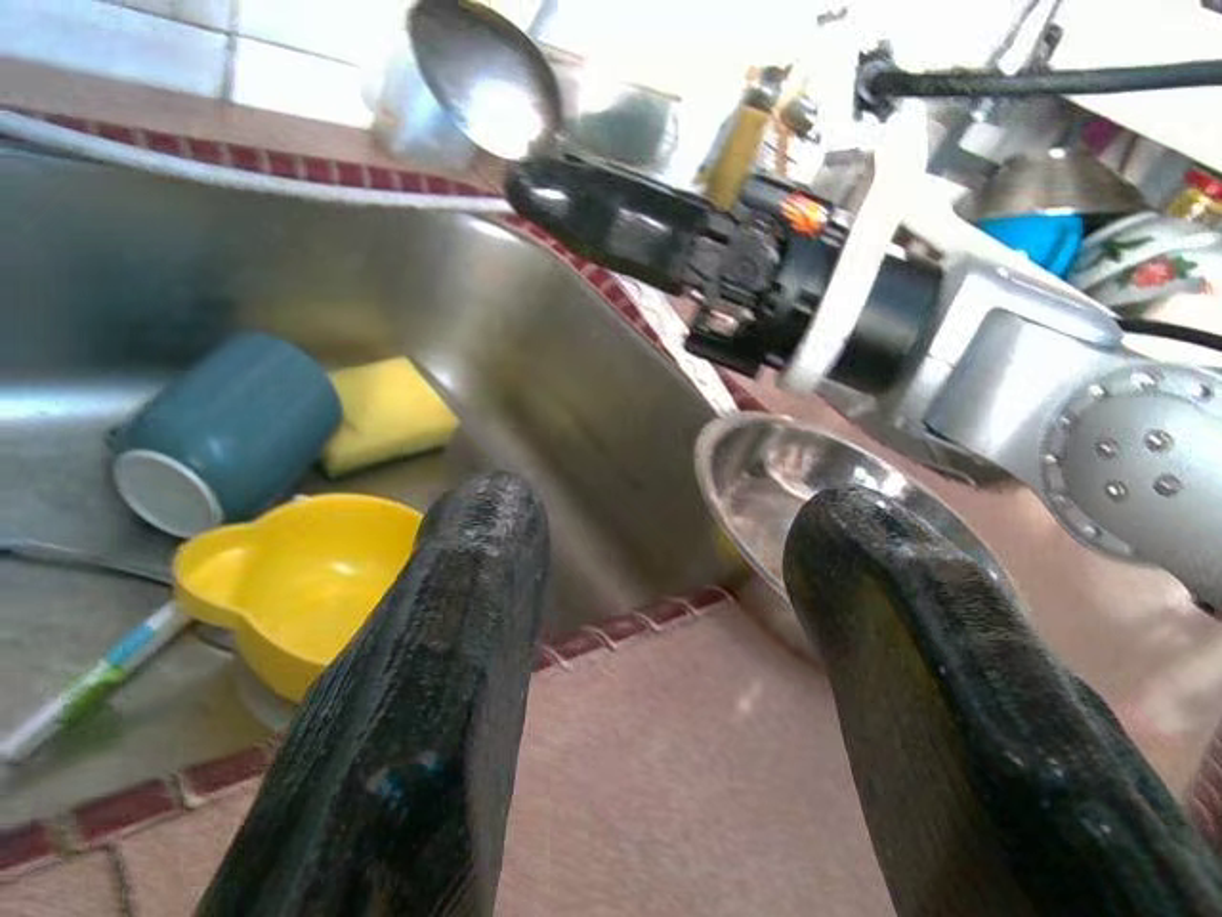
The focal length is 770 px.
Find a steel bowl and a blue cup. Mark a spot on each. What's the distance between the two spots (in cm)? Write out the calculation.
Steel bowl: at (760, 463), depth ~ 33.0 cm
Blue cup: at (231, 434), depth ~ 36.6 cm
Offset across the image ~ 24.5 cm
Depth offset = 36.6 - 33.0 = 3.6 cm
Straight-line distance = sqrt(offset across the image**2 + depth offset**2) = sqrt(24.5**2 + 3.6**2) = 24.8 cm
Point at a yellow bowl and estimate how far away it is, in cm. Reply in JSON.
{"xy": [294, 577], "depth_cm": 34.4}
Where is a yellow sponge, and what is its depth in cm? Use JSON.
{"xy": [396, 415], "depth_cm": 48.8}
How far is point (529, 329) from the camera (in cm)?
50.3
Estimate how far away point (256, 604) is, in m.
0.324
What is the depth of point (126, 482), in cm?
35.6
